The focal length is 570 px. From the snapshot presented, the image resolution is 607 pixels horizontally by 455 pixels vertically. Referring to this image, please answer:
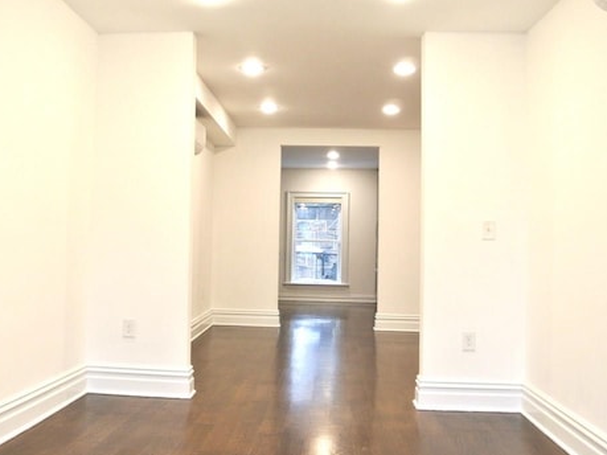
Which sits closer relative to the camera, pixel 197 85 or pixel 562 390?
pixel 562 390

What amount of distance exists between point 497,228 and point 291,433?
1.77 m

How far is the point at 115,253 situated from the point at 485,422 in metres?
2.47

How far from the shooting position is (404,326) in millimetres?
6990

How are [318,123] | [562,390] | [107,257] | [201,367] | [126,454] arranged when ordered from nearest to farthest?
[126,454] < [562,390] < [107,257] < [201,367] < [318,123]

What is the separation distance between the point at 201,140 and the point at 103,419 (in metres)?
3.19

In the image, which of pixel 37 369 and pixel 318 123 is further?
pixel 318 123

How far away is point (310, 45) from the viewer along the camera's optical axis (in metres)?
3.94

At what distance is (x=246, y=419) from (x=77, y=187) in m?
1.73

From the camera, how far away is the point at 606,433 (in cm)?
257

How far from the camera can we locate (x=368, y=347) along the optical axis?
5.80 metres

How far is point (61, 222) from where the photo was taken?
3.24 meters

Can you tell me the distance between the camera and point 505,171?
3.66 m

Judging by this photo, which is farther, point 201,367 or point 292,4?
point 201,367

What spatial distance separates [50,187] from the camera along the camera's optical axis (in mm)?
3099

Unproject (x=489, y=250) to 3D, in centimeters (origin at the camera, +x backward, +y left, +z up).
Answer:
(-363, -114, -14)

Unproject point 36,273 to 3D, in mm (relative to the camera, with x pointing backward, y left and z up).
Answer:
(-2951, 1423, -243)

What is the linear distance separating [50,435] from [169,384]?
0.94m

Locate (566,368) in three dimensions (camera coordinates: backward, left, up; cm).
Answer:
(-301, -132, -71)

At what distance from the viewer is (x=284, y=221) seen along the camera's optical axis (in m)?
10.8

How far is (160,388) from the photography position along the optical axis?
3.61 meters

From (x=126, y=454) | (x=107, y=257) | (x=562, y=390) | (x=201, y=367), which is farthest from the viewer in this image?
(x=201, y=367)

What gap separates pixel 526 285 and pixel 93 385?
2798mm
